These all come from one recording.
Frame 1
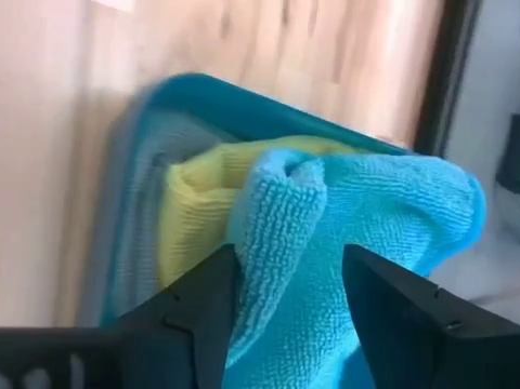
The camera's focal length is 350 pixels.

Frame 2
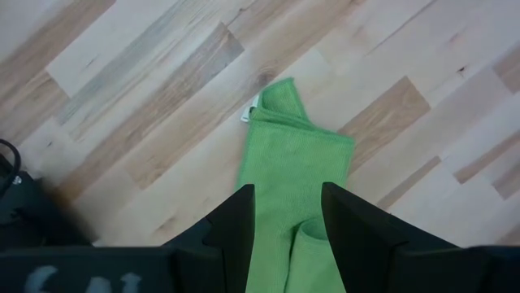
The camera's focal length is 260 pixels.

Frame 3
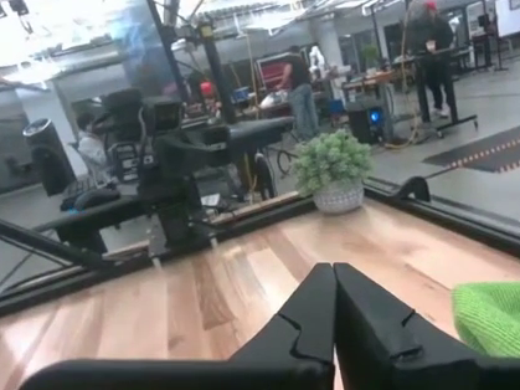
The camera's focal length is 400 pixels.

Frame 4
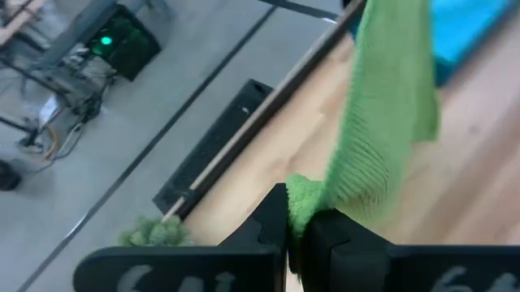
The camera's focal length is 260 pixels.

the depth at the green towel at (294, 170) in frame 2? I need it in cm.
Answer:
27.6 cm
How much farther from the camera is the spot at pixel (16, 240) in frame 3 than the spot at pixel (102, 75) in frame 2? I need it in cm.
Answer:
39.8 cm
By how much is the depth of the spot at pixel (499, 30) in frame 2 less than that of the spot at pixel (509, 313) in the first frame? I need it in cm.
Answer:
263.9 cm
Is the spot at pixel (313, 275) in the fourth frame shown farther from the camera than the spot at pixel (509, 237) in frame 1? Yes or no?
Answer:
no
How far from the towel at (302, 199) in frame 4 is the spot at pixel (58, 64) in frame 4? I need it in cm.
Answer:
324.1 cm
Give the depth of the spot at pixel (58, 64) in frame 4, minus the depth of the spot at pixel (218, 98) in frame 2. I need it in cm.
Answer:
222.5 cm
